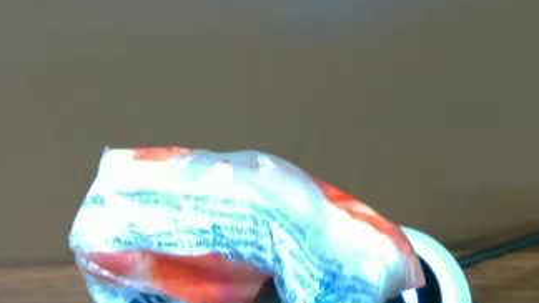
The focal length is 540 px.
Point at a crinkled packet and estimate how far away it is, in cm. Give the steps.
Location: (200, 222)
Opposite edges: (85, 277), (421, 275)
Apparent span = sqrt((421 - 85)**2 + (277 - 275)**2) = 336 px
Physical span ~ 6.4 cm
Depth = focal length * physical span / apparent span = 540 * 6.4 / 336 = 10.3 cm
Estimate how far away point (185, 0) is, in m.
0.206
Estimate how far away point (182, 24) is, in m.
0.212
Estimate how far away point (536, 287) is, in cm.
23.8
